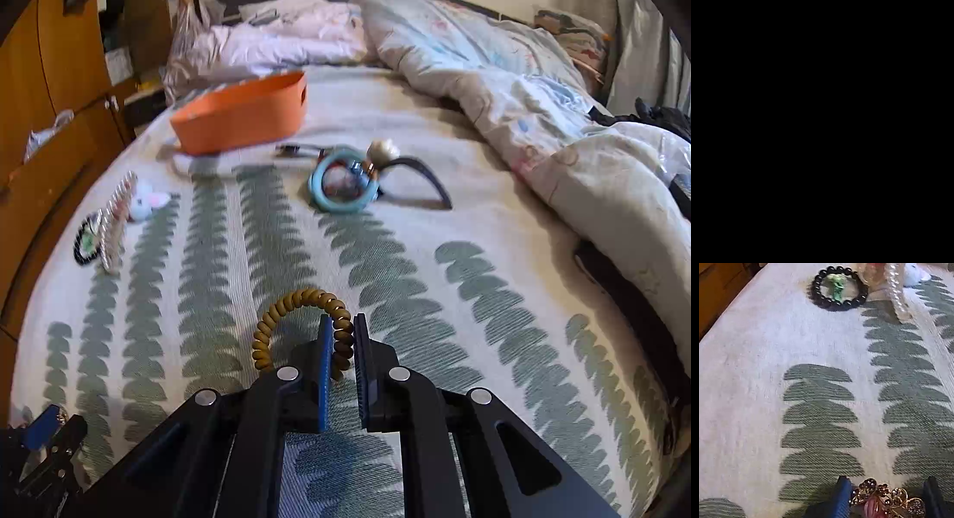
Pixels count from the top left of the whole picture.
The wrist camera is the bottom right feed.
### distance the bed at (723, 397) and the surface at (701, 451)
4.4 centimeters

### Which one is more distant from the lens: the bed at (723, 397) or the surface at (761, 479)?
the bed at (723, 397)

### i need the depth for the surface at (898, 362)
18.1 centimeters

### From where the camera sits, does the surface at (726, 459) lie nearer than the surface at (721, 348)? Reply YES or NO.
YES

